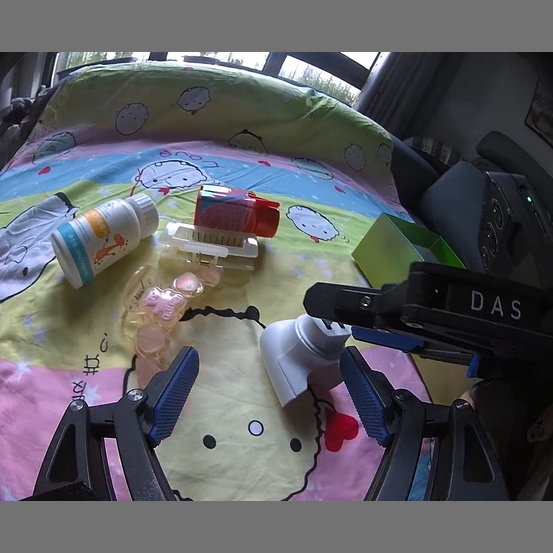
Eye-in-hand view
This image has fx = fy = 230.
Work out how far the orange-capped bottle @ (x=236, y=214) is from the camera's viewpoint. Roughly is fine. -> Depth: 20 cm.
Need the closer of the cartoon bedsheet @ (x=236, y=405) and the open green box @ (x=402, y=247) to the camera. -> The closer one is the cartoon bedsheet.
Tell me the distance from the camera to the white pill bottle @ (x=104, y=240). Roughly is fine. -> Approximately 13 cm.
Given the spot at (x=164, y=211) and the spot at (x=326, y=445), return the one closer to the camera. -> Should be the spot at (x=326, y=445).
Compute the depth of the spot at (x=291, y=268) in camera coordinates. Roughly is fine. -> Around 23 cm.
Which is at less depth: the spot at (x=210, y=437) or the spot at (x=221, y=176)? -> Looks like the spot at (x=210, y=437).
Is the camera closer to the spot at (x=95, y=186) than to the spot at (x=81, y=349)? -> Nope.
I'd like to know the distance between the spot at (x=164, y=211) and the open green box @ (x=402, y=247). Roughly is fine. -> Looks like 26 cm.
